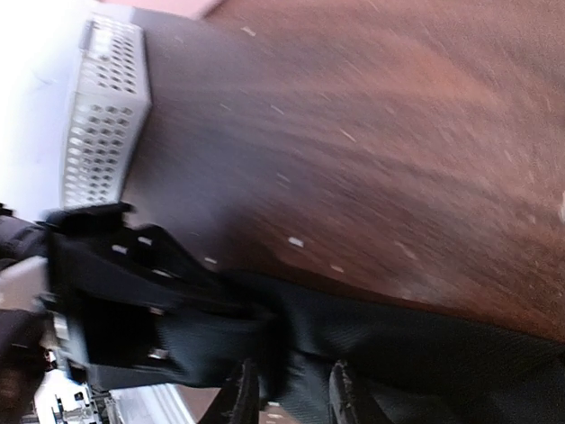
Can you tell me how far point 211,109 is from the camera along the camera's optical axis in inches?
6.83

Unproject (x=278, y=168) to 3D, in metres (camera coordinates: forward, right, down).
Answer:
(0.128, -0.002, -0.018)

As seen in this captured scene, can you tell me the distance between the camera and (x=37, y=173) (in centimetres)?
52.2

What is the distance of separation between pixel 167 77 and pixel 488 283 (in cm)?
27.3

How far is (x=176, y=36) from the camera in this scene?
0.236 m

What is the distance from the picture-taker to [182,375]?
0.396 feet

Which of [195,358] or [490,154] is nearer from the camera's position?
[490,154]

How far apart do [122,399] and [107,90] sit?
1.913ft

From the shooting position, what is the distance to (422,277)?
8.0cm

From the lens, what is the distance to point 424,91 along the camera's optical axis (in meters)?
0.079

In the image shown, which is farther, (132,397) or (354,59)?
(132,397)

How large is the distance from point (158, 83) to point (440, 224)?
27.7cm

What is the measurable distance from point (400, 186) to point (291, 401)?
10.1 cm

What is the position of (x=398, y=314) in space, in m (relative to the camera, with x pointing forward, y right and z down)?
(0.084, 0.035, 0.031)

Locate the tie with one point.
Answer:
[418,355]

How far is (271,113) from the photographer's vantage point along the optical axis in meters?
0.132

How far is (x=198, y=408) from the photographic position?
200 mm

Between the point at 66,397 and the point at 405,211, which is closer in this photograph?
the point at 405,211
